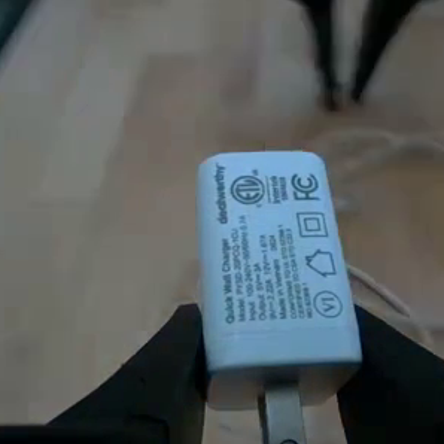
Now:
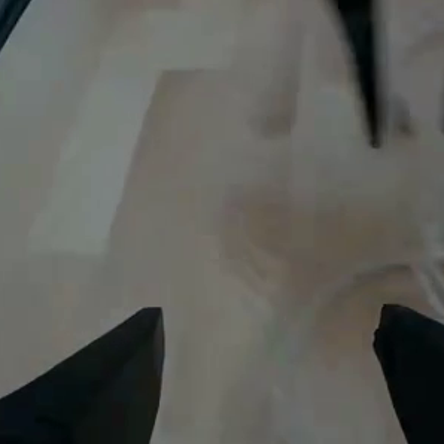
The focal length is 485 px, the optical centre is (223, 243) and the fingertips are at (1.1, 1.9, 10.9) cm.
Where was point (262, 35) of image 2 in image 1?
[231, 25]
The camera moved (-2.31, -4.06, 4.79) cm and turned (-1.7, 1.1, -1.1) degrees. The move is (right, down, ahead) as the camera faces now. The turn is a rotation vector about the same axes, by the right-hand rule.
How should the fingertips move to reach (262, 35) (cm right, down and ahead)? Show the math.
Same point in image 1: (231, 25)
Lens distortion: small
Without the rotation = (231, 25) rotated by (1.7, -1.1, 1.1) degrees = (226, 8)
Parallax in x = 226 − 262 = -36 px
Pixels from centre = 226 − 223 = 3 px
Depth = (focal length × move right − pixels from centre × move ahead) ÷ parallax = (485 × (-2.31) − 3 × 4.79) ÷ (-36) = (-1120.35 − 14.37) ÷ (-36) = -1134.72 ÷ (-36) = 31.5 cm
Right of the camera = (x − centre x) × depth ÷ focal length = (262 − 223) × 31.5 ÷ 485 = 2.5 cm
Down from the camera = (y − centre y) × depth ÷ focal length = (35 − 243) × 31.5 ÷ 485 = -13.5 cm
From the fingertips = (right, down, depth) − fingertips = (2.5, -13.5, 31.5) − (1.1, 1.9, 10.9) = (1.4, -15.4, 20.6) cm
Between the fingers? no
